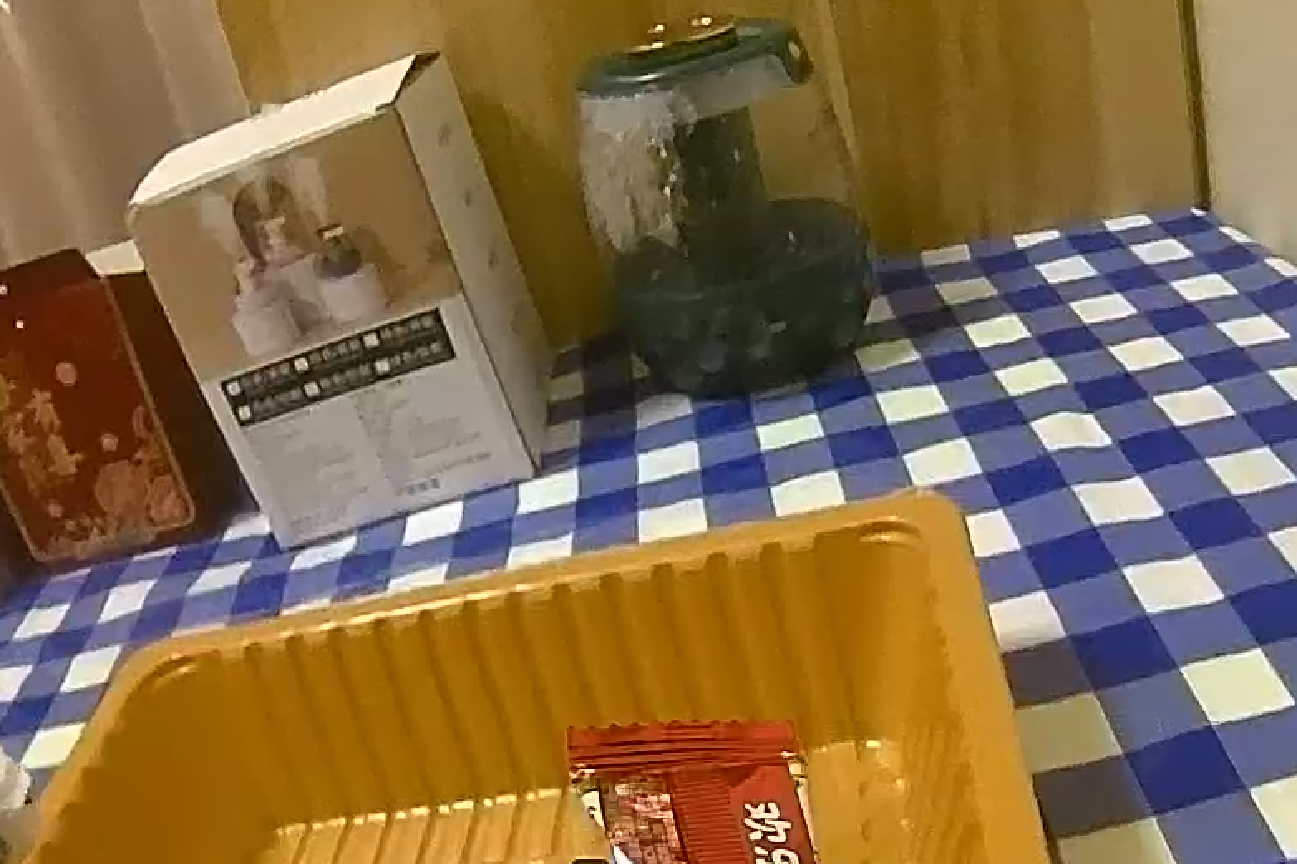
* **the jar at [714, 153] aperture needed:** 120 mm
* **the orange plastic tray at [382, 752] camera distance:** 380 mm
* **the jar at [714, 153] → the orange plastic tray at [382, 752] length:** 293 mm
